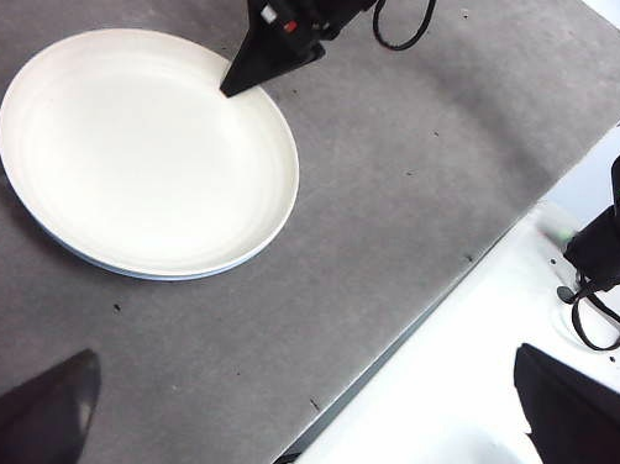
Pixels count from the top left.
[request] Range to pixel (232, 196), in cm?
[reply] 46.8 centimeters
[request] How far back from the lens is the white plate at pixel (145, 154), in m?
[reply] 0.453 meters
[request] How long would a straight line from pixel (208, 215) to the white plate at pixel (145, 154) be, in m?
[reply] 0.071 meters
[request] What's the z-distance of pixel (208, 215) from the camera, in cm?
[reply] 45.1 centimeters
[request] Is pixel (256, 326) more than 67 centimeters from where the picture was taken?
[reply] no
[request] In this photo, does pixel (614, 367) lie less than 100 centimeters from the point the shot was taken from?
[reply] yes
